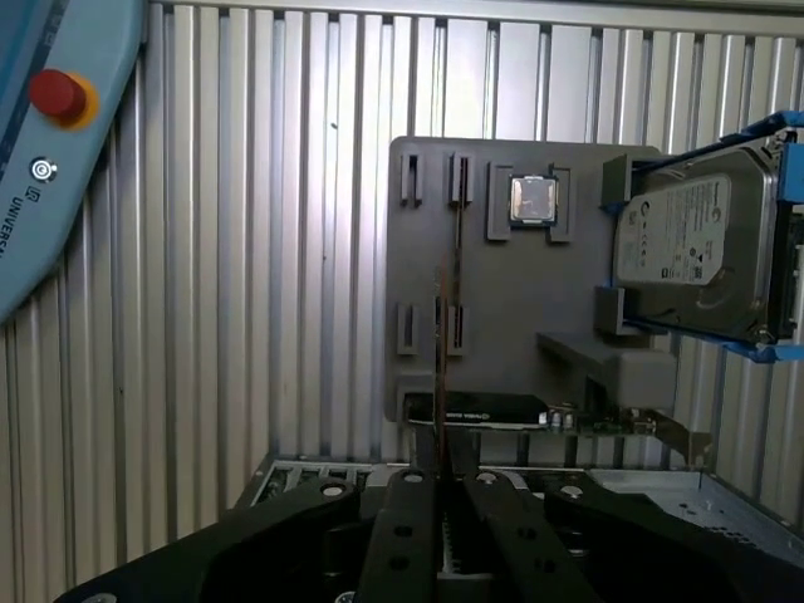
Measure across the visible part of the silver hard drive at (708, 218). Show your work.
True size ≈ 9.8 cm
Endpoints: (700, 332), (714, 152)
Size in the image = √((714 - 700)² + (332 - 152)²) = 181 px
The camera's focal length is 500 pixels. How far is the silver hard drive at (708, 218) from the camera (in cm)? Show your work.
Distance from the camera = focal length × true size / size in the image = 500 × 9.8 / 181 = 27.1 cm
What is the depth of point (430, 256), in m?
0.37
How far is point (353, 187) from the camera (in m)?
0.37
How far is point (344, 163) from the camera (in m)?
0.37
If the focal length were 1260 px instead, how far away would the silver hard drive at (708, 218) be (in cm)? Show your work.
Distance from the camera = focal length × true size / size in the image = 1260 × 9.8 / 181 = 68.2 cm
